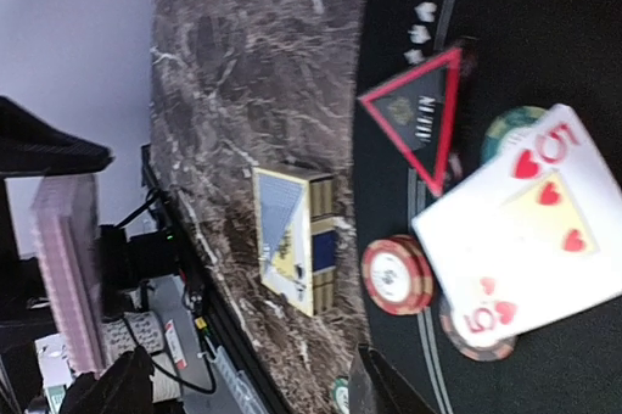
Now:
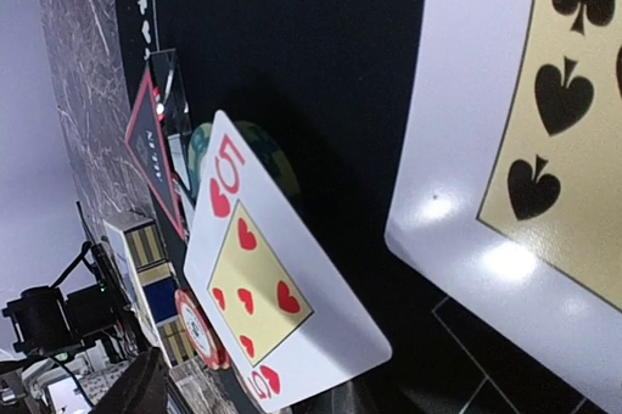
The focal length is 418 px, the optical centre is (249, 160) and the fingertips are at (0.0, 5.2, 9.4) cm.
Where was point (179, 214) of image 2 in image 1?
[440, 172]
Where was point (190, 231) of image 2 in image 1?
[456, 185]
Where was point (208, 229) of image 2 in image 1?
[493, 186]
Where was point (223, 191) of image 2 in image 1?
[536, 160]
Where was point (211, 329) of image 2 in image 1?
[427, 275]
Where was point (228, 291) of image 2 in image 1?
[487, 238]
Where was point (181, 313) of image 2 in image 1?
[372, 262]
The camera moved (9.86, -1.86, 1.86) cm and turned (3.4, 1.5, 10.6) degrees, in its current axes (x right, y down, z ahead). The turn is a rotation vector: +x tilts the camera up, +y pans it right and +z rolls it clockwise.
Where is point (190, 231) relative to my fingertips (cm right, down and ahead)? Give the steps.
Same point in image 1: (456, 185)
Lens distortion: too large to triangulate
Depth by eye ~ 14.1 cm
Right of the camera = (x - centre x) * depth / focal length = (190 - 249) * 14.1 / 418 = -2.0 cm
Down from the camera = (y - centre y) * depth / focal length = (231 - 160) * 14.1 / 418 = 2.4 cm
Offset = (right, down, depth) - fingertips = (-2.0, 2.4, 14.1) - (0.0, 5.2, 9.4) = (-2.0, -2.8, 4.7) cm
Between the fingers? no
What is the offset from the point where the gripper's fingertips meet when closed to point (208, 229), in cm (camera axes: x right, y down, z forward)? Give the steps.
Same point in image 1: (493, 186)
Lens distortion: too large to triangulate
Depth by eye ~ 11.7 cm
Right of the camera = (x - centre x) * depth / focal length = (208 - 249) * 11.7 / 418 = -1.1 cm
Down from the camera = (y - centre y) * depth / focal length = (229 - 160) * 11.7 / 418 = 1.9 cm
Offset = (right, down, depth) - fingertips = (-1.1, 1.9, 11.7) - (0.0, 5.2, 9.4) = (-1.1, -3.3, 2.3) cm
Between the fingers? no
